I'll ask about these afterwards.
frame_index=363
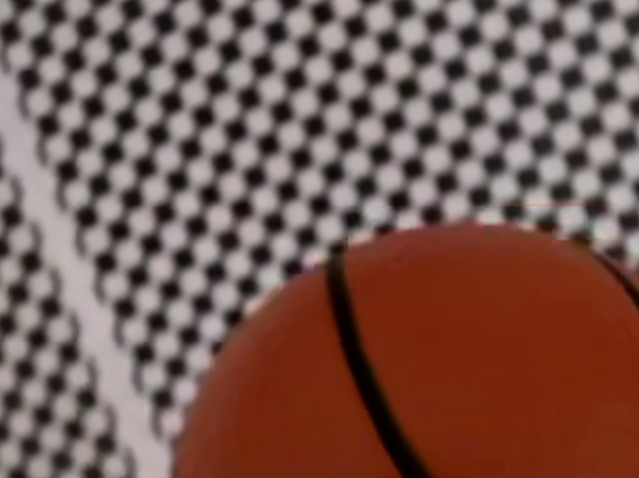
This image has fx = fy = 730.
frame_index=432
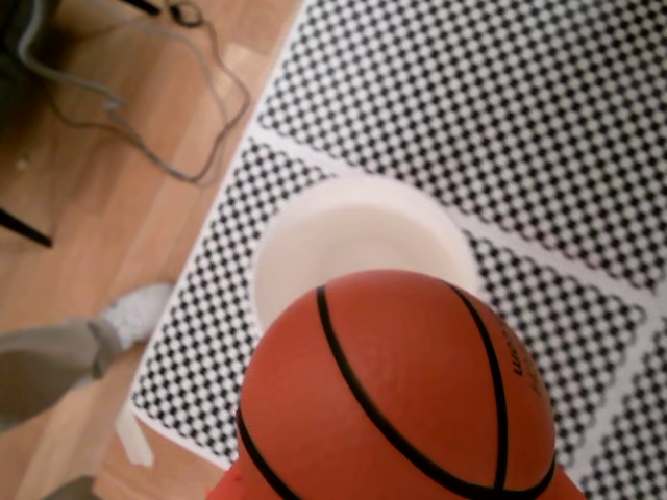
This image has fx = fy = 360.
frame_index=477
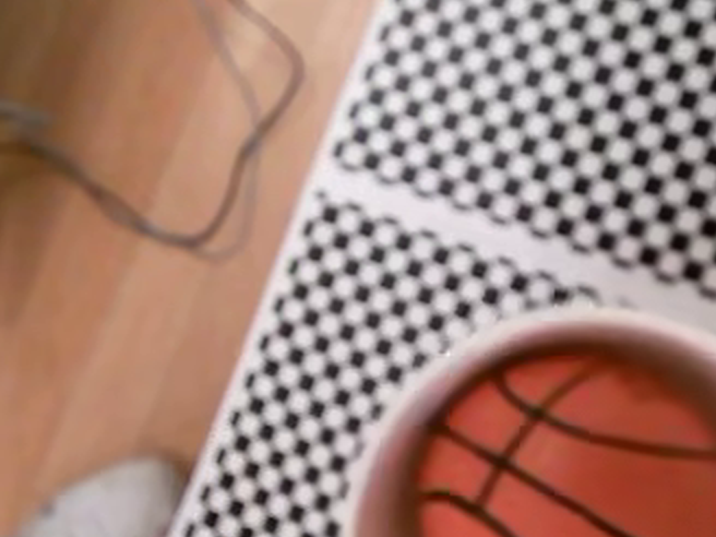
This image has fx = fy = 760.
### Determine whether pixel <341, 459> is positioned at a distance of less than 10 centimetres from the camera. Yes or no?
no

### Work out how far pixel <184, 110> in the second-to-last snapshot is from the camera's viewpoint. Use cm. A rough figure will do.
98 centimetres

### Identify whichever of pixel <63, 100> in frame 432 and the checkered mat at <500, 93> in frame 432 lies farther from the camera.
pixel <63, 100> in frame 432

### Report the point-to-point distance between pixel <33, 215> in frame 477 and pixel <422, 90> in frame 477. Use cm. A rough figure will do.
95 centimetres

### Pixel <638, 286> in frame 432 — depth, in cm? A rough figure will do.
23 centimetres

